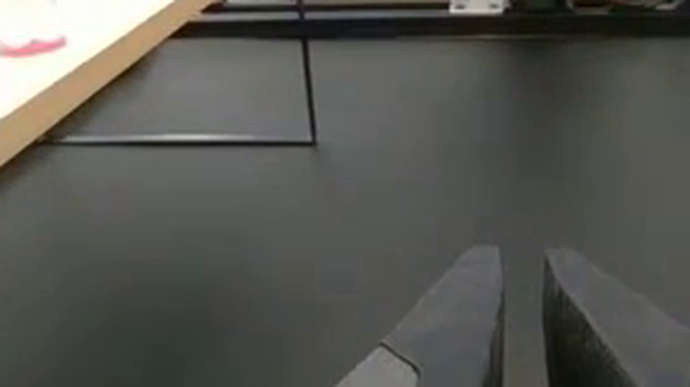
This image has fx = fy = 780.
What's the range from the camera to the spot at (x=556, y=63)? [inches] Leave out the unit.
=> 25.1
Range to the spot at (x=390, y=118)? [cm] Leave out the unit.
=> 56.6
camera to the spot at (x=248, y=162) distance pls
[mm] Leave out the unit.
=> 526
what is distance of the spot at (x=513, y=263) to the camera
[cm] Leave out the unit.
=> 39.6
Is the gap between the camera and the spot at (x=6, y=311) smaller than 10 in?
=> nope
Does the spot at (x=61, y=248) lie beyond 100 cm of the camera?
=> nope
